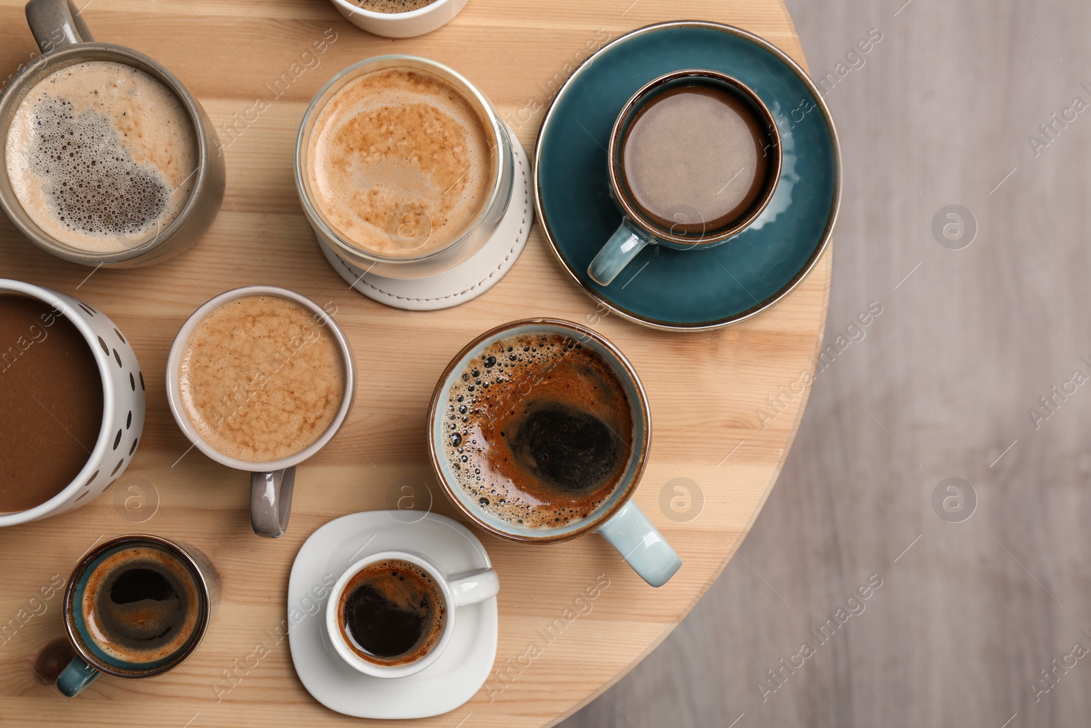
Tell me the actual length of the teal ceramic cup at <612, 504>.

It comes to about 0.140 metres.

Does the teal ceramic cup at <612, 504> measure less than 0.04 metres from side to side?

no

Ignore everything else; how wide is the glass cup with cappuccino at <403, 167>?

0.098 metres wide.

